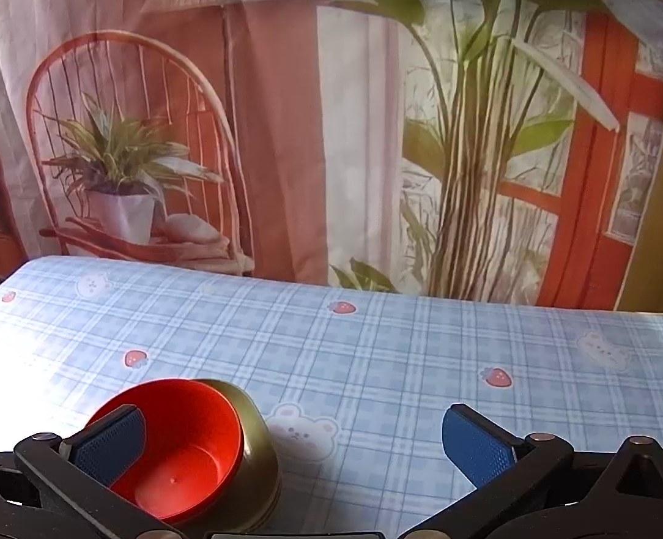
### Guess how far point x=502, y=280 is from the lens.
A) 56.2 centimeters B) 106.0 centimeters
A

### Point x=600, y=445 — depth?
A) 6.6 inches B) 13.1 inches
B

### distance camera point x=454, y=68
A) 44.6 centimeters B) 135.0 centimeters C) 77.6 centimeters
A

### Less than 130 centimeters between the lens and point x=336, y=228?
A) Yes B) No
A

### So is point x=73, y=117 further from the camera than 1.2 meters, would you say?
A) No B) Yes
A

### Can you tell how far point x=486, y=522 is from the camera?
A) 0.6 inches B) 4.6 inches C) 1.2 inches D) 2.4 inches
D

